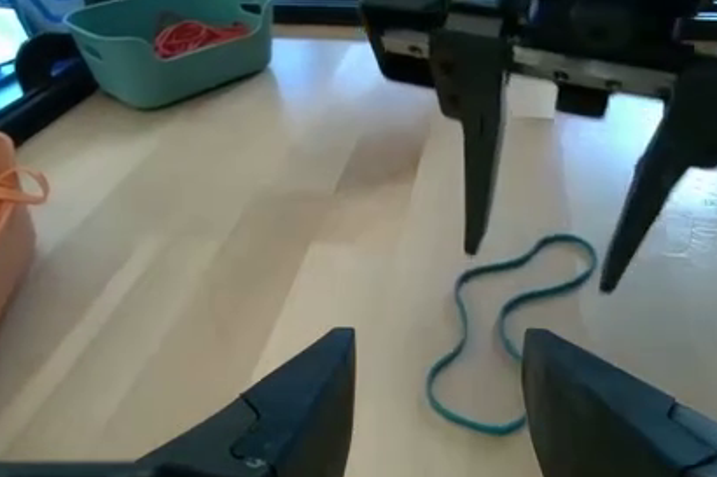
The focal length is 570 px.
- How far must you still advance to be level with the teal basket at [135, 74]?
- 331 mm
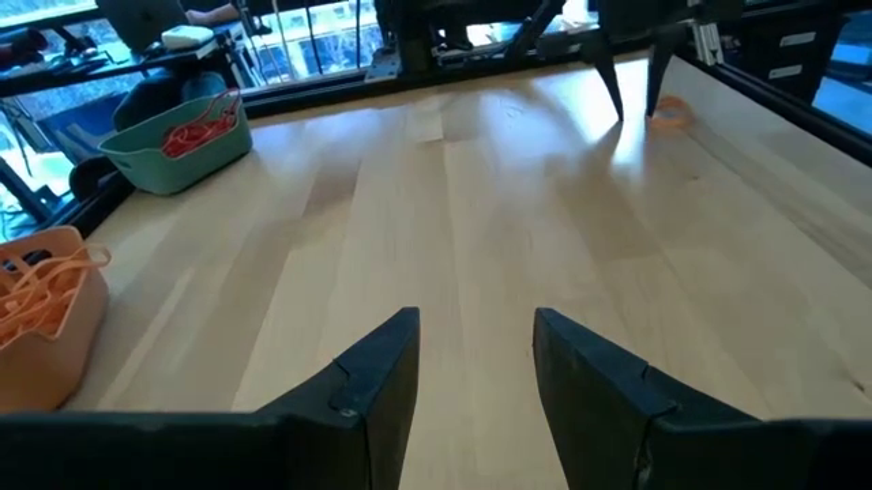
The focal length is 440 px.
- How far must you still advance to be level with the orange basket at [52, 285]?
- 195 mm
